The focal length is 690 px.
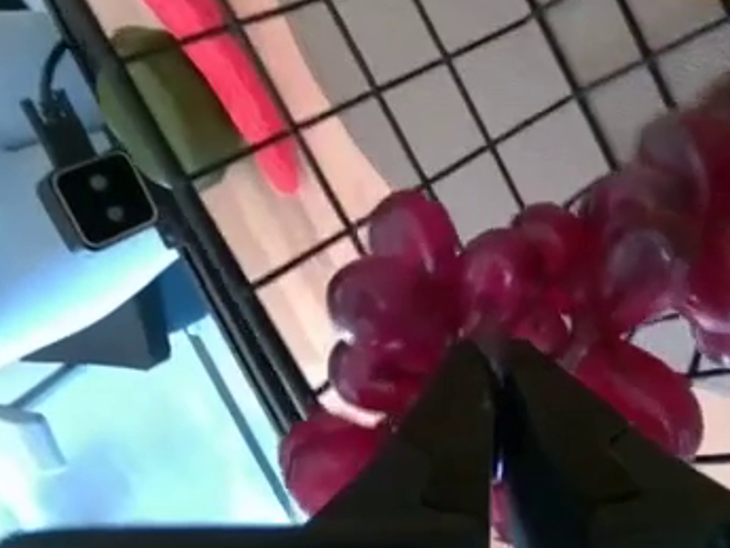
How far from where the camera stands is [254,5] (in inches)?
11.50

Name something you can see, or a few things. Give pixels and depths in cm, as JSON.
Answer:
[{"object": "dark red grapes", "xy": [597, 293], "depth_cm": 12.1}]

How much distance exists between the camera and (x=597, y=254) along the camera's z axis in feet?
0.408

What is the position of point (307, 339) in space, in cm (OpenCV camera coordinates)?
(-3.0, 3.6, 38.1)

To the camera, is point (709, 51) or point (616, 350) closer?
point (616, 350)

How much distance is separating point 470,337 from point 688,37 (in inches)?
4.98

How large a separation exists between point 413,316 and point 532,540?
50 mm

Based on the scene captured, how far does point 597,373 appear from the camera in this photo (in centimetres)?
11.1

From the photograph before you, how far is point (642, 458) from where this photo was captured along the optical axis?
6.6 centimetres

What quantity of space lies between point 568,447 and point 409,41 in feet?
0.665

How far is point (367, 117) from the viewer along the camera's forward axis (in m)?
0.277

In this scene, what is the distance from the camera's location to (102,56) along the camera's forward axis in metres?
0.155

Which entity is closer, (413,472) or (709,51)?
(413,472)

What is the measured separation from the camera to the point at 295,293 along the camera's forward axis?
370 mm

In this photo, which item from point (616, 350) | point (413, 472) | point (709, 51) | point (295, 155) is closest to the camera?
point (413, 472)

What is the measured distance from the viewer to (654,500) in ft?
0.192

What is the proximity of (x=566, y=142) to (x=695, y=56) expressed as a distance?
5.0 cm

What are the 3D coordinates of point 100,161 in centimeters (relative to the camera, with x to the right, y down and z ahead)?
(-14.2, -6.1, 38.0)
